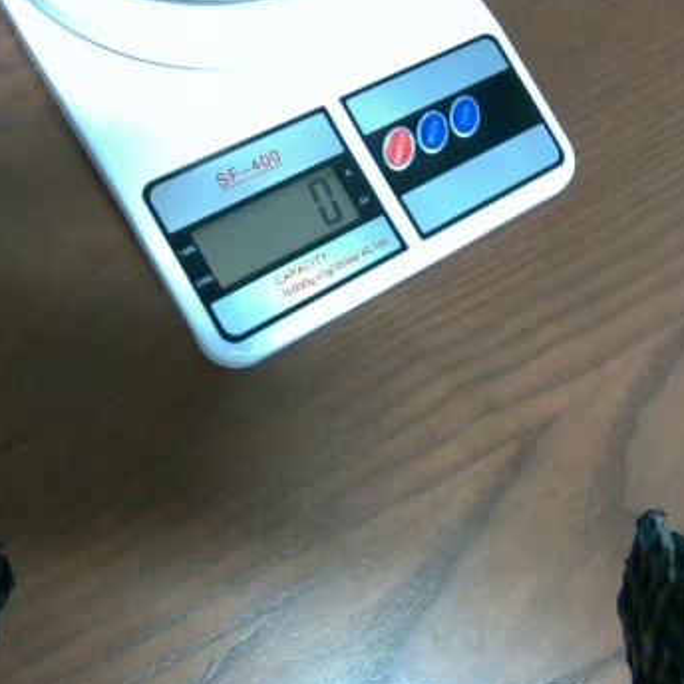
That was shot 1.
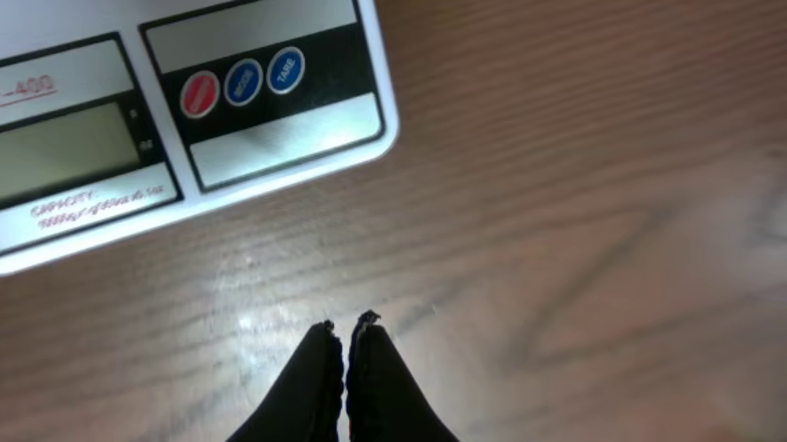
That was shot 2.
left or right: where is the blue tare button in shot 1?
right
